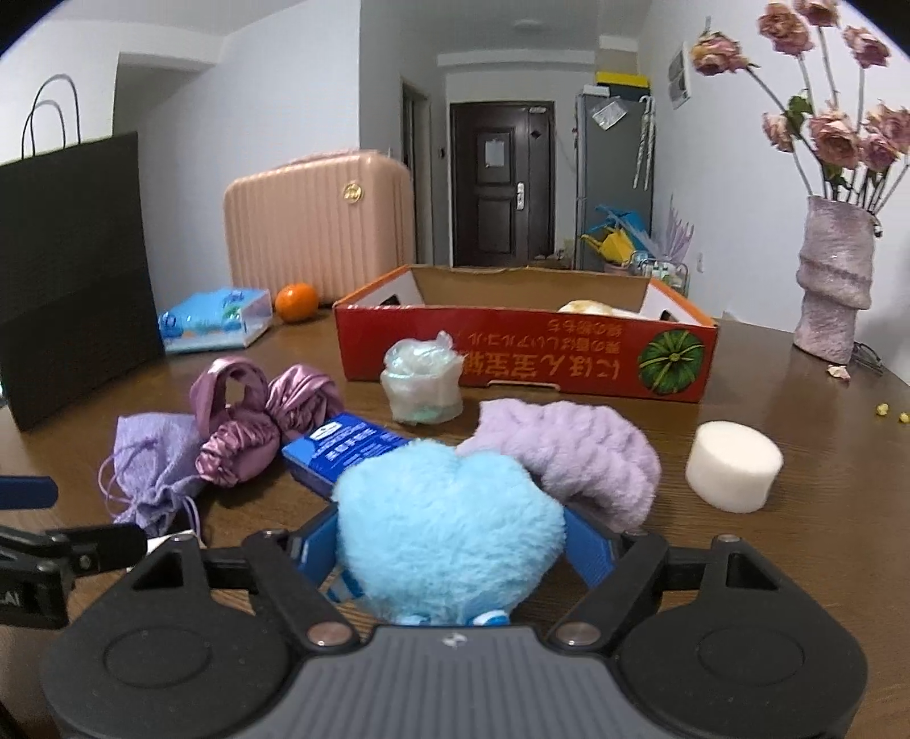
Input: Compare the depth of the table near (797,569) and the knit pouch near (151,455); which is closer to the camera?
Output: the table
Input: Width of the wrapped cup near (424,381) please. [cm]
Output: 5.5 cm
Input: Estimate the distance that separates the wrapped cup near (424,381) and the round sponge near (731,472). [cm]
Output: 19.9 cm
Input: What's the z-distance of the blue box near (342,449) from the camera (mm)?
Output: 229 mm
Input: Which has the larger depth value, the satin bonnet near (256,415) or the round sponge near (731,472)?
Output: the satin bonnet
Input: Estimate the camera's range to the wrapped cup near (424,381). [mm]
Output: 277 mm
